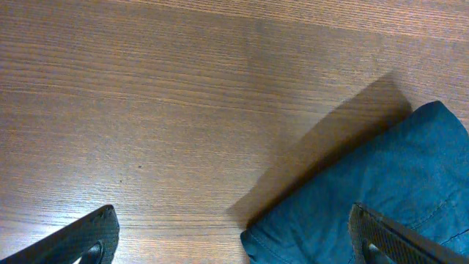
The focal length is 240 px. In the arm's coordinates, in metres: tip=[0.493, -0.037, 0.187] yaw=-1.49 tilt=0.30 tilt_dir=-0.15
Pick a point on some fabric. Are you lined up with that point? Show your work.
Fabric: pixel (403, 174)
Where the gripper would land: (223, 134)
Error right in the image ≈ 0.201 m
Error up in the image ≈ -0.037 m
Image right, in the arm's axes = (cos(yaw), sin(yaw)) = (cos(-1.49), sin(-1.49)) = (0.081, -0.997)
Image up, in the arm's axes = (-sin(yaw), cos(yaw)) = (0.997, 0.081)
Move = error right × image right + error up × image up = 0.201 × (0.081, -0.997) + (-0.037) × (0.997, 0.081) = (-0.021, -0.203) m
Goal = tip + move = (0.493, -0.037) + (-0.021, -0.203) = (0.472, -0.240) m
Distance to move = √((-0.021)² + (-0.203)²) = 0.204 m
Lined up (within 0.02 m)? 0.204 ≥ 0.02, so no
